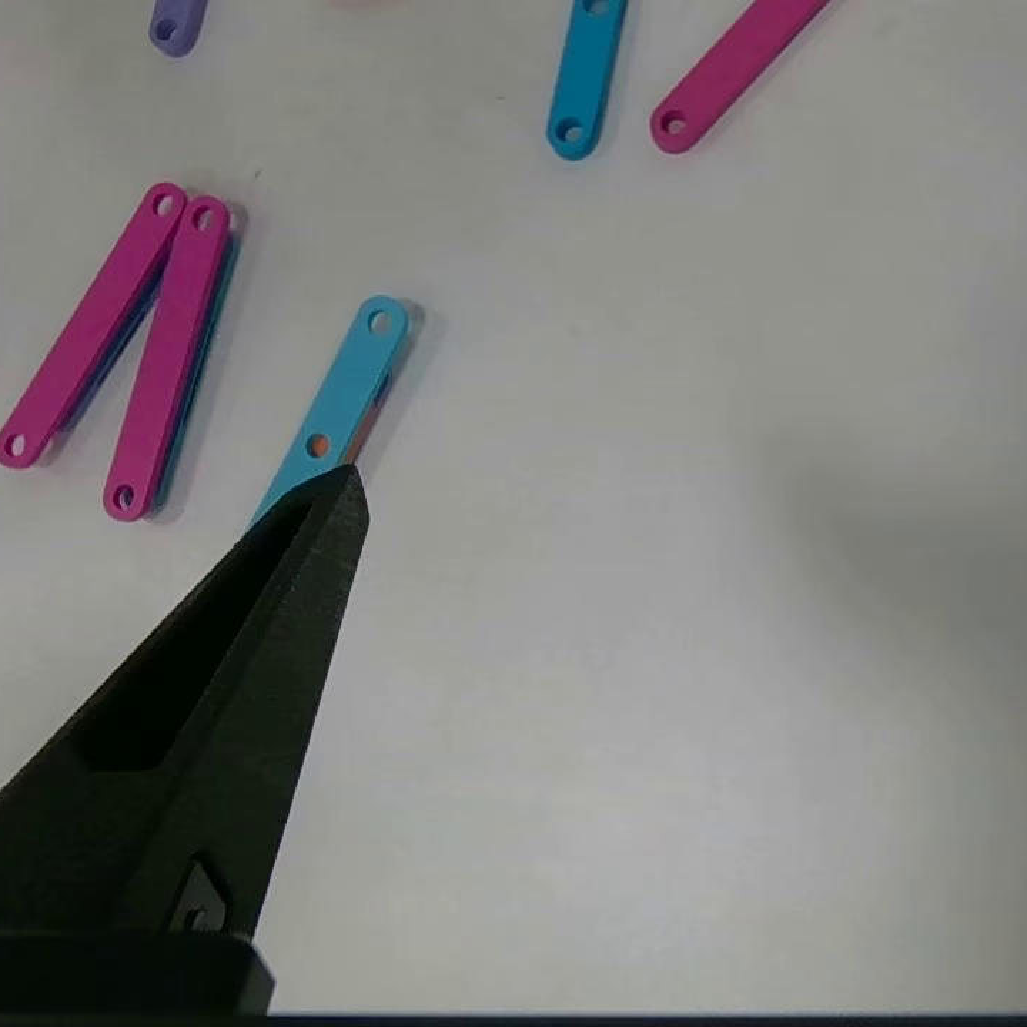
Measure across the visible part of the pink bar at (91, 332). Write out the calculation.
Physical size ≈ 12.9 cm
Opposite edges: (9, 466), (180, 188)
Size in pixels = sqrt((180 - 9)^2 + (466 - 188)^2) = 326 px
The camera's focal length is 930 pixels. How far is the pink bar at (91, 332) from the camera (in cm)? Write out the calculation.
Depth = focal length * physical size / size in pixels = 930 * 12.9 / 326 = 36.8 cm
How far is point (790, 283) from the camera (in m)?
0.317
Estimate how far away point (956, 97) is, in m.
0.313
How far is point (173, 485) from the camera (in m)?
0.359
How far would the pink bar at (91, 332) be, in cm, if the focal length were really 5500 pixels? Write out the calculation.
Depth = focal length * physical size / size in pixels = 5500 * 12.9 / 326 = 217.6 cm
